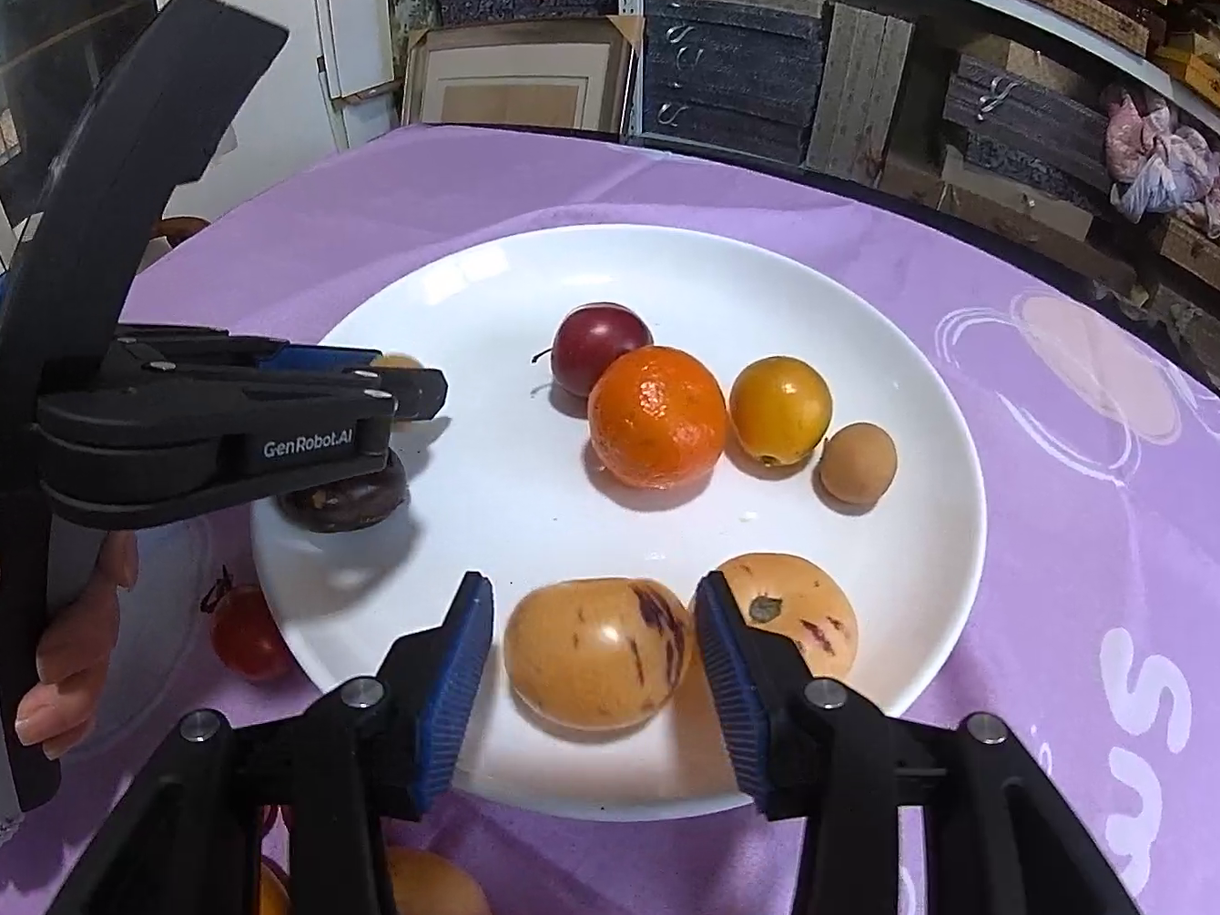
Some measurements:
* **depth reading for the white oval plate (cm):** 19.5
* **the orange near (658,411) width estimate (cm):** 4.4
* **depth at the orange near (658,411) (cm):** 16.8
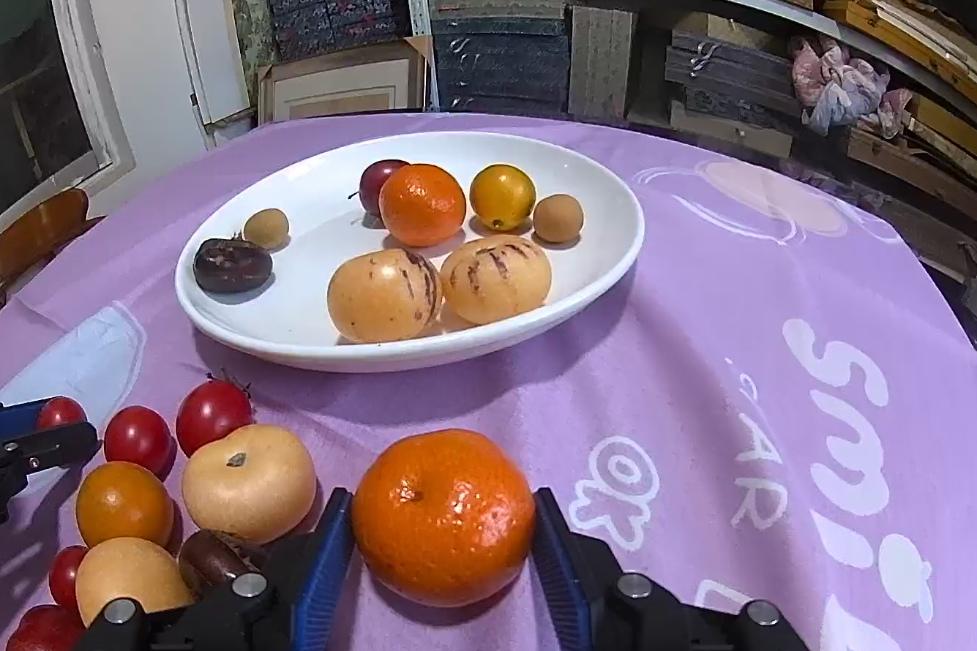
* **depth reading for the orange fruit near (440,516) (cm):** 9.9
* **the orange fruit near (440,516) width estimate (cm):** 4.5
* **depth at the white dish (cm):** 20.6
